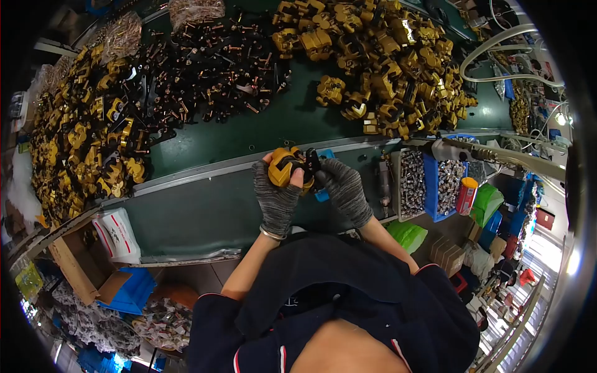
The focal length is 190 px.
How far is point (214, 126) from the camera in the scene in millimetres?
489

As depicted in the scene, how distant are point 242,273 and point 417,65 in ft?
2.287

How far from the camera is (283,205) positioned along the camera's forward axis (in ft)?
1.012

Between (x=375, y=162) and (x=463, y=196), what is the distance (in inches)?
13.54

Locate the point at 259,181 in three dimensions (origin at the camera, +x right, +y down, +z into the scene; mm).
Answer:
(-52, -13, 318)

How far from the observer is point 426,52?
325mm

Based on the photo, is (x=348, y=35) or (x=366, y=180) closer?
(x=348, y=35)

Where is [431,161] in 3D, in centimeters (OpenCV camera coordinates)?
(41.3, -8.2, 44.3)

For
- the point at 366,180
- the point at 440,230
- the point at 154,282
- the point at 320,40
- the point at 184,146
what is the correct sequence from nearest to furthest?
1. the point at 320,40
2. the point at 184,146
3. the point at 366,180
4. the point at 154,282
5. the point at 440,230

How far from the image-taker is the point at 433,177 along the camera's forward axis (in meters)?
0.452

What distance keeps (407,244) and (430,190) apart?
405 mm

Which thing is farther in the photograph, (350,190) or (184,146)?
(184,146)

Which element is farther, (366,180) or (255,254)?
(366,180)

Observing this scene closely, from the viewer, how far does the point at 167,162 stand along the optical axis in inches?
18.97

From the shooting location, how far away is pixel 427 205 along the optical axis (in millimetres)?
526

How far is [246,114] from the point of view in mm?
488

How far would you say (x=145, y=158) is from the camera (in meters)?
0.461

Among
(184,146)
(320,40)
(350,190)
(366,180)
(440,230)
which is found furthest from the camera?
(440,230)

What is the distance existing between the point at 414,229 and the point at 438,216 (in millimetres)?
339

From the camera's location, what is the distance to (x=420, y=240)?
77.1 centimetres

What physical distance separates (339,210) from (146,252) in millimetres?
698

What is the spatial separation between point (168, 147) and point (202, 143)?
0.367ft

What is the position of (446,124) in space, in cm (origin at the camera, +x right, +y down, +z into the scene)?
(66.9, -27.7, 57.5)
